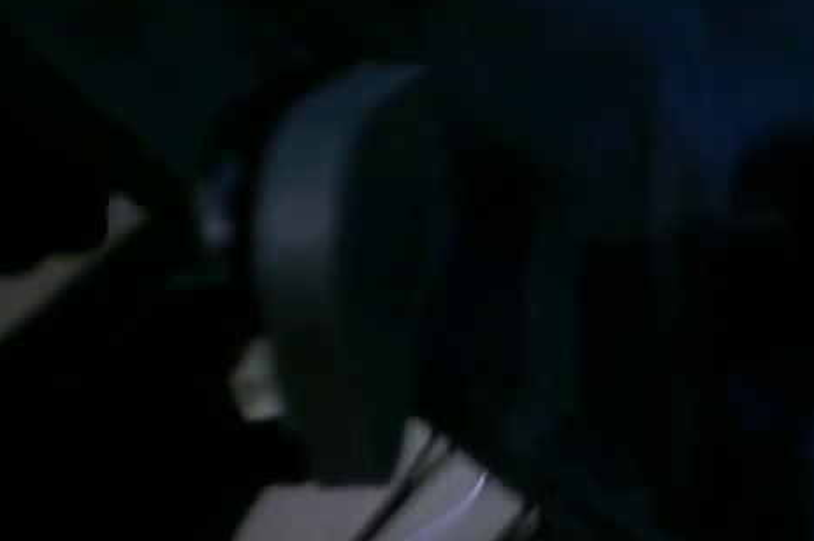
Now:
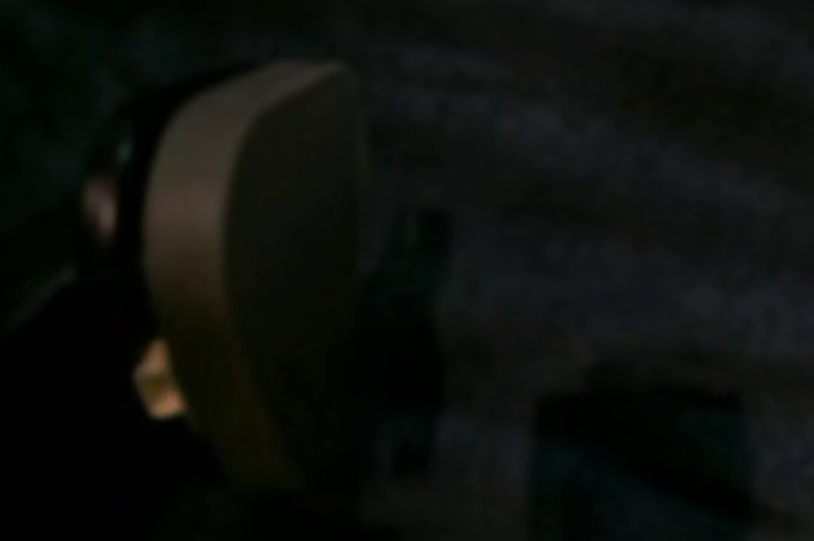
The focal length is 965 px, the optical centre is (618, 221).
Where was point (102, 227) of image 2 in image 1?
on the gripper
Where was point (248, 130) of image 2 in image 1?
on the gripper
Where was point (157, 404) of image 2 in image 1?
on the gripper
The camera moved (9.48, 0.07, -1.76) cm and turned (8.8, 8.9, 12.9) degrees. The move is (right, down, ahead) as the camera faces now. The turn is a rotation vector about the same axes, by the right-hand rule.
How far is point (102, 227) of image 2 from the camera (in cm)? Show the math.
Match in image 1: it moves with the camera, so can't triangulate
Depth by eye ≈ 6.8 cm
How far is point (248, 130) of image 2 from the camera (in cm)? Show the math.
Match in image 1: it moves with the camera, so can't triangulate
Depth by eye ≈ 7.3 cm
